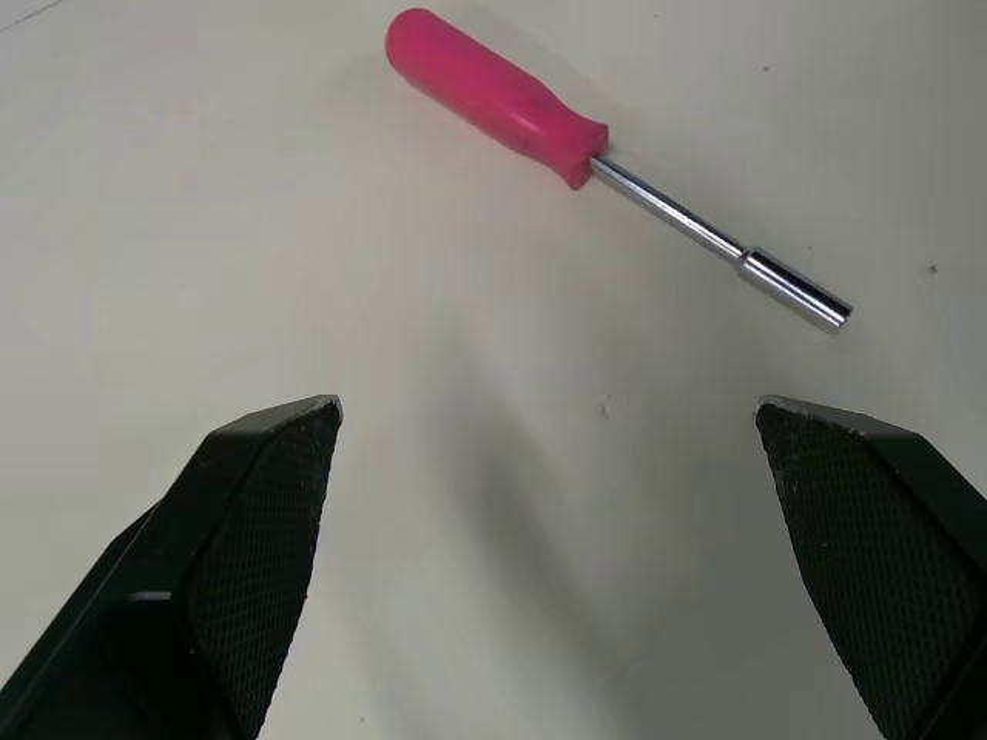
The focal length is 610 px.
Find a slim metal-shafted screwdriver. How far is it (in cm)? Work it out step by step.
Position in the image: (434, 54)
Opposite edges: (390, 26), (843, 325)
Size in pixels = √((843 − 390)² + (325 − 26)²) = 543 px
Physical size ≈ 17.1 cm
Depth = focal length × physical size / size in pixels = 610 × 17.1 / 543 = 19.2 cm
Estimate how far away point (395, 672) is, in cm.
14.1
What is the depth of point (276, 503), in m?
0.074
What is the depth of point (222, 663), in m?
0.061
